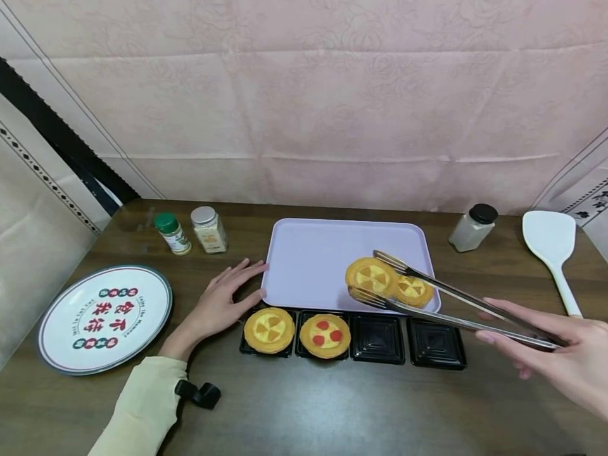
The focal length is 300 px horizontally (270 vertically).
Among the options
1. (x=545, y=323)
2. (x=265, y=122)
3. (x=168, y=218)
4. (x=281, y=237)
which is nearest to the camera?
(x=545, y=323)

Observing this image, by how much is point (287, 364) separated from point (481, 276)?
1.261ft

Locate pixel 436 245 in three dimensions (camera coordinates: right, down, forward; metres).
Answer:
(0.267, 0.040, 0.605)

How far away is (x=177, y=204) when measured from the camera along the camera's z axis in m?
0.694

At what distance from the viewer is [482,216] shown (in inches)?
20.03

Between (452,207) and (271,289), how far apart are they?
16.95 inches

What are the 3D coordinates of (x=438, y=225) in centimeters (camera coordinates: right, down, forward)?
(28.7, -0.5, 64.2)

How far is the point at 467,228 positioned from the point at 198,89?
50.6cm

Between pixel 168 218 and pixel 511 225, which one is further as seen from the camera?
pixel 511 225

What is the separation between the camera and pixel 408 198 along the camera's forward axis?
62.9 centimetres

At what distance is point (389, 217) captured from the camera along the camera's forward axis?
2.185 ft

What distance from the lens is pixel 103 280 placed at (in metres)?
0.544

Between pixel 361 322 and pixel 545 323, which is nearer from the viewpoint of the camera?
pixel 545 323

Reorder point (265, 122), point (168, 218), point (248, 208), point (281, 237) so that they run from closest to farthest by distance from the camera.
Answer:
point (265, 122) < point (168, 218) < point (281, 237) < point (248, 208)

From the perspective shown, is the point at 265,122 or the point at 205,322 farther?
the point at 265,122

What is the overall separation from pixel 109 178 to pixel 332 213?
48.1cm

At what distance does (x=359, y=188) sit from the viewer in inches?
24.04

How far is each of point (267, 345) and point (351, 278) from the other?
0.532 feet

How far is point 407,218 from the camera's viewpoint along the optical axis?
0.659 meters

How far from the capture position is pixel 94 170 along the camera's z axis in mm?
599

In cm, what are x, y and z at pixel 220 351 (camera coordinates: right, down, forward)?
(-12.7, 20.9, 45.8)

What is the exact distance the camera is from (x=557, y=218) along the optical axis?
57.9cm

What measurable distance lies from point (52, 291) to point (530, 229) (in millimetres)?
899
